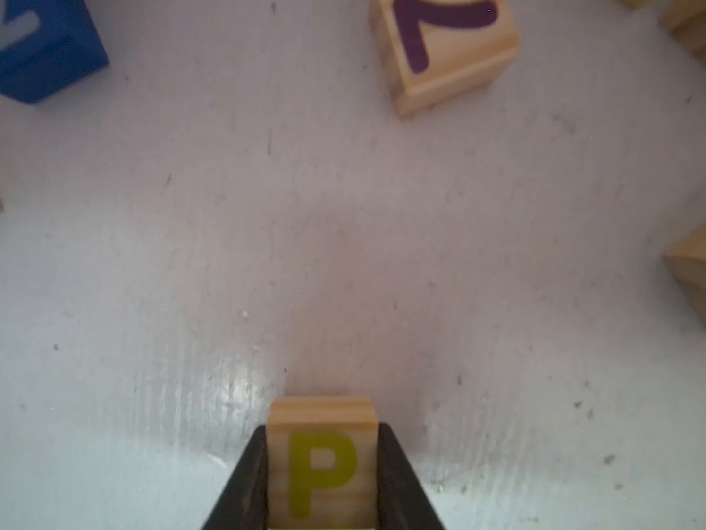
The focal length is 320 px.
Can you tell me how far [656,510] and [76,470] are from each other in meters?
0.20

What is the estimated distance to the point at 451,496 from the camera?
11.2 cm

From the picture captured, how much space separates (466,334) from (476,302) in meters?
0.01

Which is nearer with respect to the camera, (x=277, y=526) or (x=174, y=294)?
(x=277, y=526)

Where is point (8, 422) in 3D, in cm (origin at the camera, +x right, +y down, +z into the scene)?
(-12.3, 5.2, 10.4)

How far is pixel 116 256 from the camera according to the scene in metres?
0.10

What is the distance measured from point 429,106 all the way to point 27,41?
115 mm

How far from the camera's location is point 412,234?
102mm

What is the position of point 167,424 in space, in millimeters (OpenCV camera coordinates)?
(-65, 52, 106)

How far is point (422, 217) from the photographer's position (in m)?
0.10

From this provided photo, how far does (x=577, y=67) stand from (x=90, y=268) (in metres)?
0.16

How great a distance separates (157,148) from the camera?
0.316 ft

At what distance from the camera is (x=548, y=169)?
100mm

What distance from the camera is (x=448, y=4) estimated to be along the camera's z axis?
8.4cm

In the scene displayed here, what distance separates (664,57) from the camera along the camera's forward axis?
0.10 metres

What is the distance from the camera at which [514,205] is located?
10.1 cm

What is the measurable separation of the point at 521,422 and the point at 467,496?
0.100 ft

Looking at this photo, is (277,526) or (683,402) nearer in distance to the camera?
(277,526)

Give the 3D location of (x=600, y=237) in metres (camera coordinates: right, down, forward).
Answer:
(0.075, -0.008, 0.103)

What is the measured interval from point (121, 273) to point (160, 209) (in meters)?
0.02
